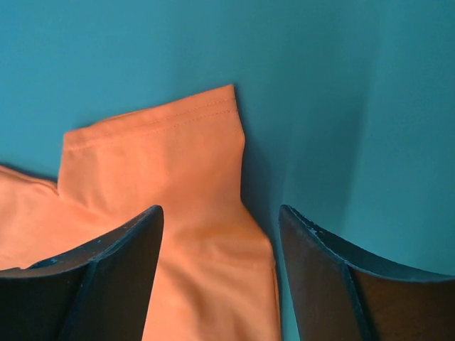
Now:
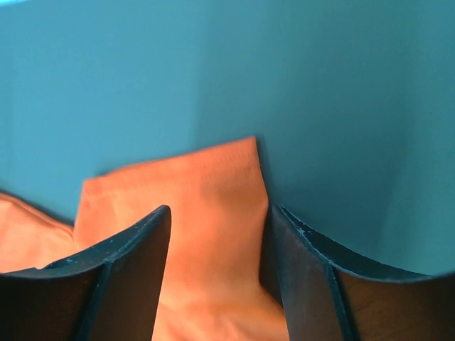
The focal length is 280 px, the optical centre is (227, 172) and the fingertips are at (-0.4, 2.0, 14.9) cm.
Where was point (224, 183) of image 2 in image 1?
[206, 126]
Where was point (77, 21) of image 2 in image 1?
out of view
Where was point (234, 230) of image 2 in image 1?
[216, 165]
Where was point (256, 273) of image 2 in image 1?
[238, 195]
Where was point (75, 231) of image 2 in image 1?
[59, 181]
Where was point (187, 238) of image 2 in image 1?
[172, 177]
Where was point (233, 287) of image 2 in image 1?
[217, 211]
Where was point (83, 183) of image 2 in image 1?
[64, 135]
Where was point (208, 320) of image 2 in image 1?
[194, 246]
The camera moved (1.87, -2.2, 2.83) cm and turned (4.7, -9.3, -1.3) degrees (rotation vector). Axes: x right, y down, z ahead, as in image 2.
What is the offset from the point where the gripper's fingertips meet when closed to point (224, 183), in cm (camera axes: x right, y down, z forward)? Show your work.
In image 1: (206, 126)
Lens distortion: small
Corrected for the turn = (206, 126) rotated by (-4.7, 9.3, 1.3) degrees = (252, 149)
Shift in y = 149 - 183 = -34 px
Pixels from centre = 149 - 172 = -23 px
Depth = (focal length * move down - pixels from centre * move ahead) / shift = (280 * (-2.2) - (-23) * 2.83) / (-34) = (-616 - (-65.09)) / (-34) = -550.91 / (-34) = 16.2 cm
Right of the camera = (x - centre x) * depth / focal length = (224 - 227) * 16.2 / 280 = -0.2 cm
Down from the camera = (y - centre y) * depth / focal length = (183 - 172) * 16.2 / 280 = 0.6 cm
Offset = (right, down, depth) - fingertips = (-0.2, 0.6, 16.2) - (-0.4, 2.0, 14.9) = (0.2, -1.4, 1.3) cm
If I closed now, would that point be between the fingertips? no
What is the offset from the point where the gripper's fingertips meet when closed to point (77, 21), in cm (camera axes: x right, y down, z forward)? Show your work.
In image 1: out of view, so can't triangulate
Depth by eye ~ 21.6 cm
Right of the camera ~ -11.7 cm
Down from the camera ~ -11.9 cm
Offset = (right, down, depth) - fingertips = (-11.7, -11.9, 21.6) - (-0.4, 2.0, 14.9) = (-11.3, -13.9, 6.7) cm
If I closed now, would that point be between the fingertips? no
